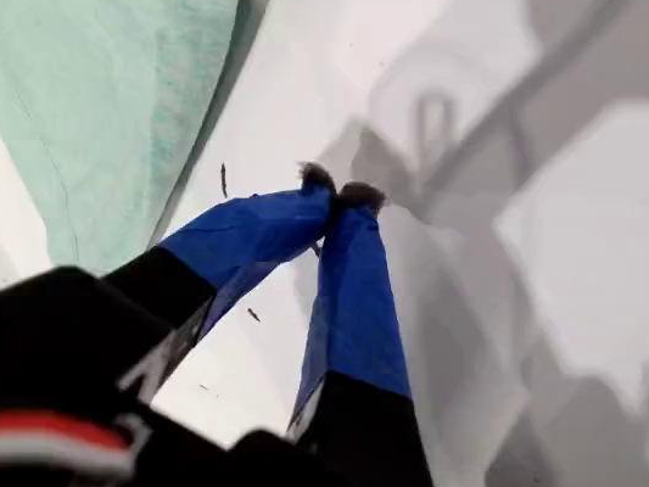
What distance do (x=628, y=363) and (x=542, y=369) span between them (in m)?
0.019

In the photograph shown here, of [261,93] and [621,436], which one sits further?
[261,93]

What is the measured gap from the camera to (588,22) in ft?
0.369

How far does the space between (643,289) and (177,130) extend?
0.532ft

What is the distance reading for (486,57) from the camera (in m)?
0.130

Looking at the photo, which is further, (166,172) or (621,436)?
(166,172)

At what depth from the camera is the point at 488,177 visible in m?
0.135

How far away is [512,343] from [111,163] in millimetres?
200

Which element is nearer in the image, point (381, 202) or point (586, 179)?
point (586, 179)

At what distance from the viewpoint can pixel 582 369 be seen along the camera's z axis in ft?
0.424

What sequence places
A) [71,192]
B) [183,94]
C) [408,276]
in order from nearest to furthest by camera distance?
1. [408,276]
2. [183,94]
3. [71,192]

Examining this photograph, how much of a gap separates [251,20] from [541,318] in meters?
0.121

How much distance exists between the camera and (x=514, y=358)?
140mm

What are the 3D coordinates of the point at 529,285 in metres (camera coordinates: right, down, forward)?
(0.046, 0.009, 0.133)

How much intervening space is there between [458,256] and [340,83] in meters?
0.057

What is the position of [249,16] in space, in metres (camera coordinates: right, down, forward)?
(-0.023, -0.069, 0.184)

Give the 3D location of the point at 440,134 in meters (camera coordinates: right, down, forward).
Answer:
(0.028, -0.026, 0.143)

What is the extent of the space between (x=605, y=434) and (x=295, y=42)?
128 mm

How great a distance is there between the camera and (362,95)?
158 millimetres

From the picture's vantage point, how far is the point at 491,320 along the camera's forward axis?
142 millimetres

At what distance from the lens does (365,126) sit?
16.0cm

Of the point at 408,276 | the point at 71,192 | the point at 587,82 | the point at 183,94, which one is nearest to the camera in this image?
the point at 587,82

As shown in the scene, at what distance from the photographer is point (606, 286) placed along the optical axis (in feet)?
0.396
